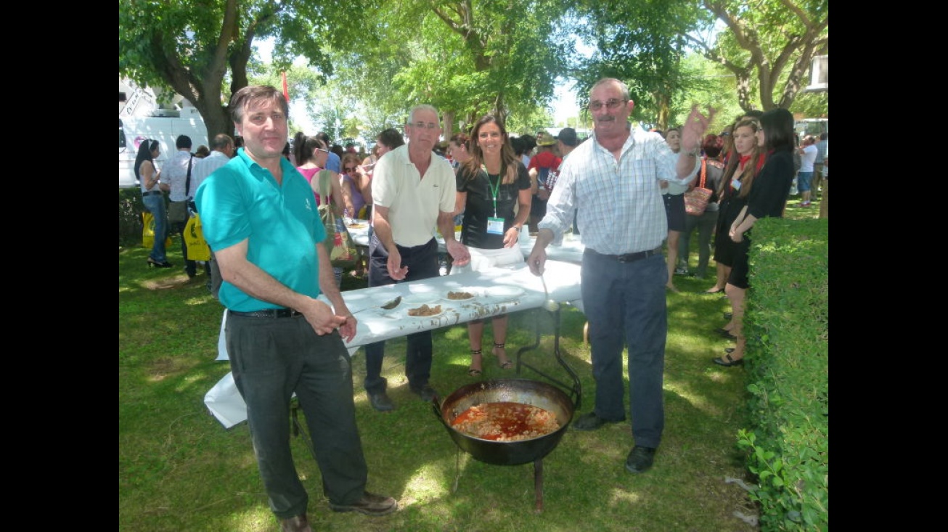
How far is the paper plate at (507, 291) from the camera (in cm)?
393.8
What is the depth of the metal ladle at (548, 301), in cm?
366.6
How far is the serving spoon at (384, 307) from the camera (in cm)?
360.4
